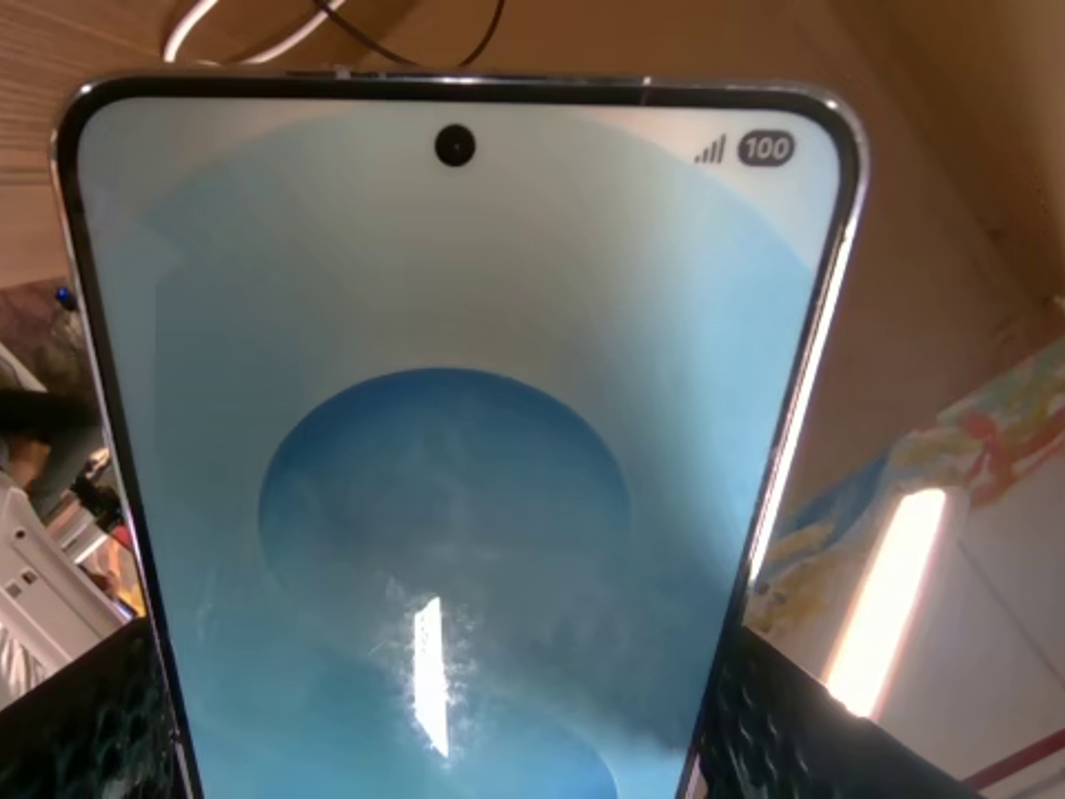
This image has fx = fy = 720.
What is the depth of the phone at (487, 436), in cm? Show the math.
Physical span ≈ 7.2 cm
Edges: (112, 436), (793, 436)
Span in pixels = 793 - 112 = 681 px
Distance = focal length × physical span / span in pixels = 720 × 7.2 / 681 = 7.6 cm
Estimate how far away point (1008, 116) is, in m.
0.667
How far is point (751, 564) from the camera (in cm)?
8.2
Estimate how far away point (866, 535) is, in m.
2.338
